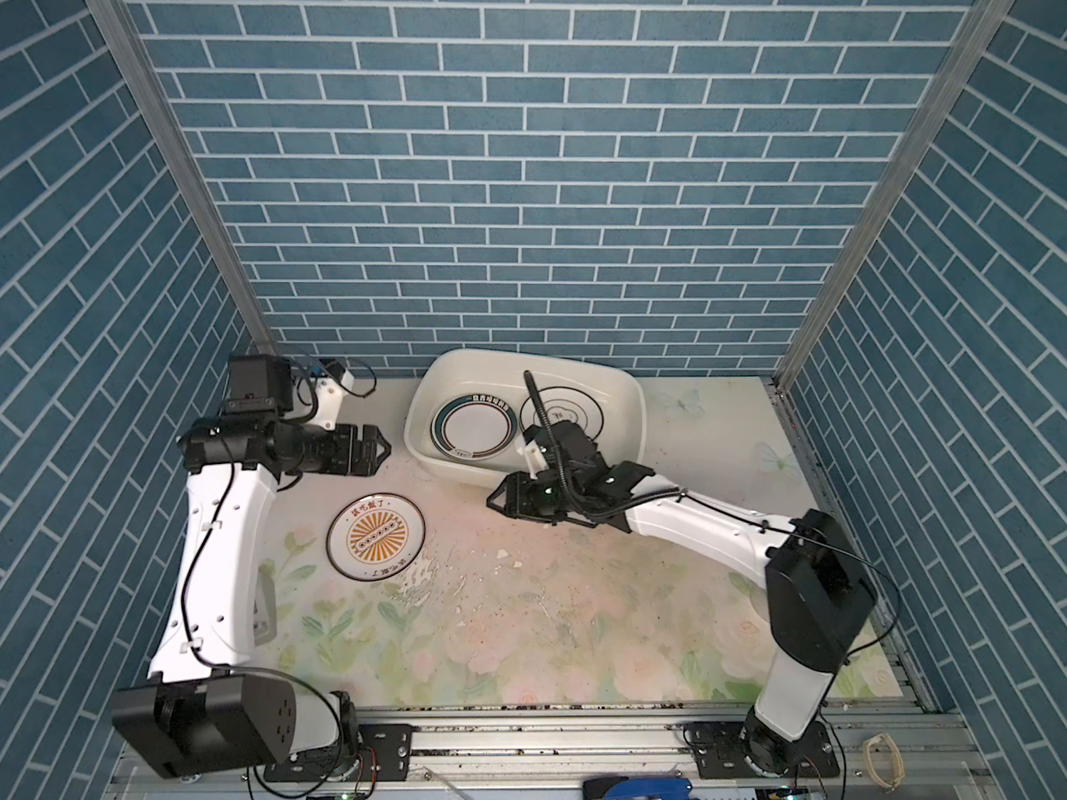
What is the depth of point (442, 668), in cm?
83.1
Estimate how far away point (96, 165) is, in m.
0.705
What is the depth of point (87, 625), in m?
0.685
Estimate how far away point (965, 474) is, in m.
0.771
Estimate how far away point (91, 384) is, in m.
0.695
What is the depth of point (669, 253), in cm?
101.6
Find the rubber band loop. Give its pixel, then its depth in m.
(874, 737), 0.745 m
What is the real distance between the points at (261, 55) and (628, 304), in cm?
75.9
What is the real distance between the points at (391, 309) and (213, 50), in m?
0.494
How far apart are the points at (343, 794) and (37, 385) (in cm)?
66.1
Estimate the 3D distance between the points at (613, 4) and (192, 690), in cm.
92.5
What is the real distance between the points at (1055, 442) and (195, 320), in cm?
128.7
